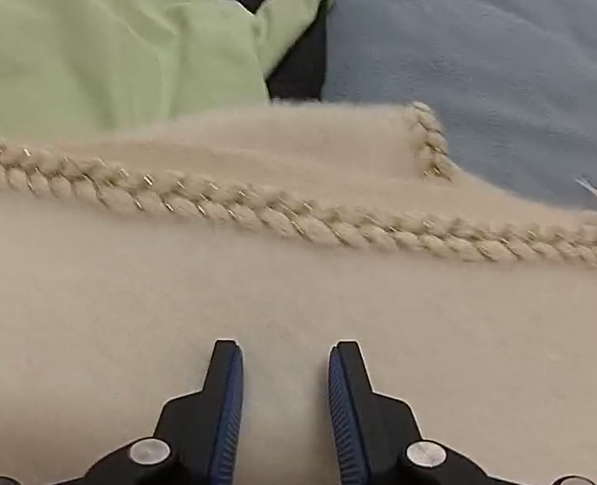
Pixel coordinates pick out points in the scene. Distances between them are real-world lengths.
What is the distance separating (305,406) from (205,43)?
161mm

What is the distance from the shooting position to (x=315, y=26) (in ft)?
0.780

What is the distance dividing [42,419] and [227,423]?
0.052 m

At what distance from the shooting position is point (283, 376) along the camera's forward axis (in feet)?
0.403

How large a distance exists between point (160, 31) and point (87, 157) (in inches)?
4.27

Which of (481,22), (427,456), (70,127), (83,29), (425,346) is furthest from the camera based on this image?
(481,22)

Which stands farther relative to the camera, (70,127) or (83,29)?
(83,29)

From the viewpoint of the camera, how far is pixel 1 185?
14.2cm

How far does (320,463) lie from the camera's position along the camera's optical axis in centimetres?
11.2

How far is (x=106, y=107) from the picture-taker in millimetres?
193

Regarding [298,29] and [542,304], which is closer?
[542,304]

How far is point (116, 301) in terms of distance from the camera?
0.127 m

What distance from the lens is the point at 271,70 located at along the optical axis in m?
0.208

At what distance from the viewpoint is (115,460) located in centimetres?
7.3

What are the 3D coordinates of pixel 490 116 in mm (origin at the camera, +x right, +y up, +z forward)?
(108, 70, 262)

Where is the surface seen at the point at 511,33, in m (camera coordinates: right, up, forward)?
(0.166, 0.159, 0.340)

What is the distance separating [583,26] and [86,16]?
424 mm

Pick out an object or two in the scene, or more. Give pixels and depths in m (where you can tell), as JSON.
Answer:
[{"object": "twisted rope braid", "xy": [318, 225]}, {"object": "blue bedspread", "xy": [523, 3], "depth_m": 0.387}]
